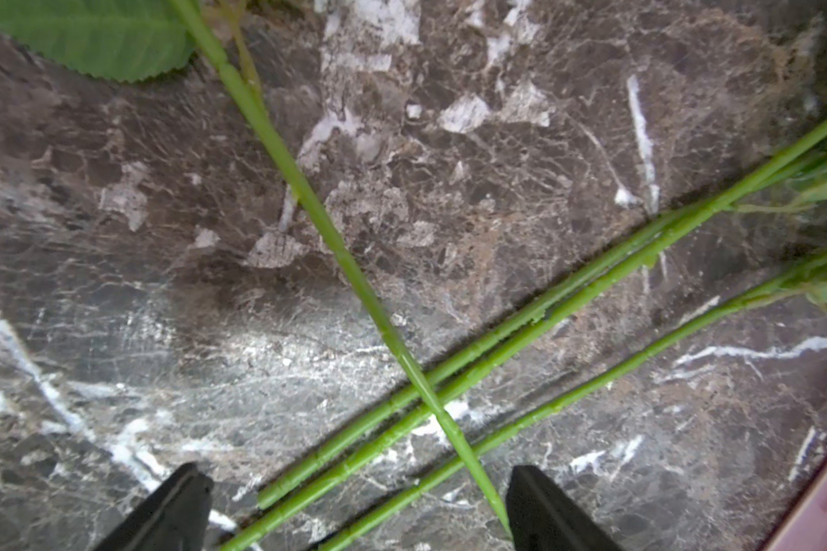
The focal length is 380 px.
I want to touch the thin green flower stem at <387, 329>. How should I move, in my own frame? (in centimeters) Head 1.0 cm to the right, 1.5 cm up and 4.2 cm forward.
